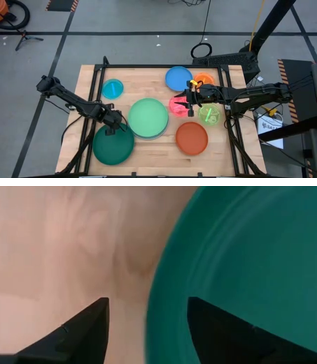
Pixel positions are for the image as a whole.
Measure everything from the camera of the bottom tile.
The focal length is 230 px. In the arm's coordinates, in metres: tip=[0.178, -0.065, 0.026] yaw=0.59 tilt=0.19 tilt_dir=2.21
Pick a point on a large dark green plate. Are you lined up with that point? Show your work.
Large dark green plate: at (264, 248)
Where the gripper would land: (143, 292)
Error right in the image ≈ 0.071 m
Error up in the image ≈ 0.028 m
Image right, in the arm's axes = (cos(yaw), sin(yaw)) = (cos(0.59), sin(0.59)) = (0.831, 0.556)
Image up, in the arm's axes = (-sin(yaw), cos(yaw)) = (-0.556, 0.831)
Move = error right * image right + error up * image up = 0.071 * (0.831, 0.556) + 0.028 * (-0.556, 0.831) = (0.043, 0.063) m
New position = tip + move = (0.178, -0.065) + (0.043, 0.063) = (0.221, -0.002) m
Distance to move = sqrt(0.043^2 + 0.063^2) = 0.076 m
Lined up (within 0.02 m)? 0.076 >= 0.02, so no
